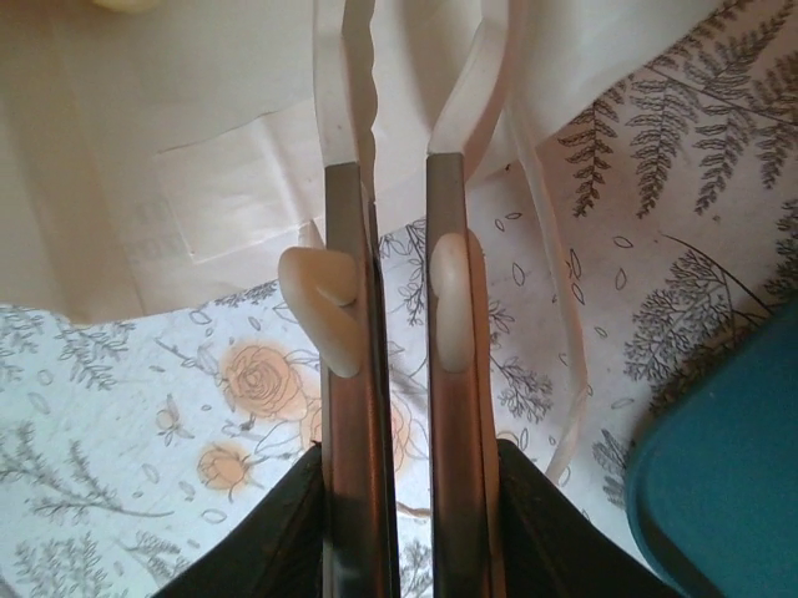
Prompt: What left-right shift would put the TCP in line with the teal tray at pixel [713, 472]? Roughly is fine.
Response: Roughly 10 cm right for the teal tray.

Prompt: How much further along its pointing direction must the tool tip go to reach the level of the teal tray? Roughly is fine.
Response: 4 cm ahead.

